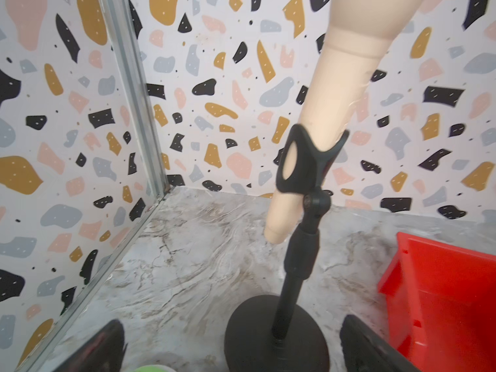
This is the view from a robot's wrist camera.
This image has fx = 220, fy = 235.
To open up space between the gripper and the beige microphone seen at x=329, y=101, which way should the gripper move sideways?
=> Left
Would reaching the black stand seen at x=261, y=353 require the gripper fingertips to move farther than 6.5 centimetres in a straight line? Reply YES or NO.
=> YES
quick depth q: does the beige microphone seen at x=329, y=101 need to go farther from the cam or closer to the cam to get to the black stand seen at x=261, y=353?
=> Farther
